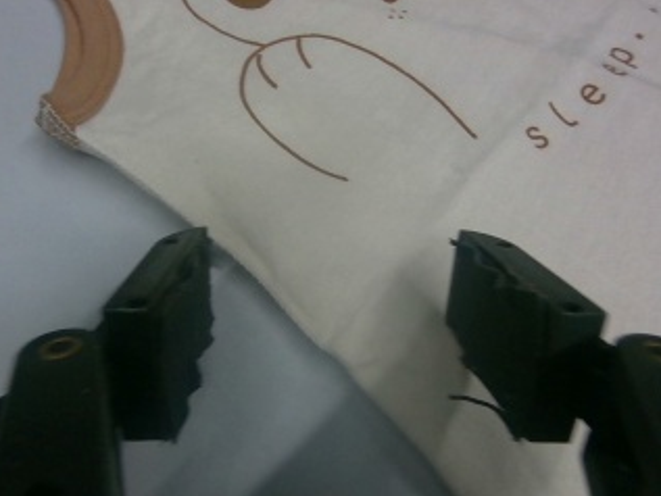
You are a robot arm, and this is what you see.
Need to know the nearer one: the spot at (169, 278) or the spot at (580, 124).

The spot at (169, 278) sits closer.

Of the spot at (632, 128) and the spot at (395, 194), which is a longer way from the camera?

The spot at (632, 128) is the more distant one.

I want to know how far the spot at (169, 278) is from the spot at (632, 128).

~14.7 centimeters

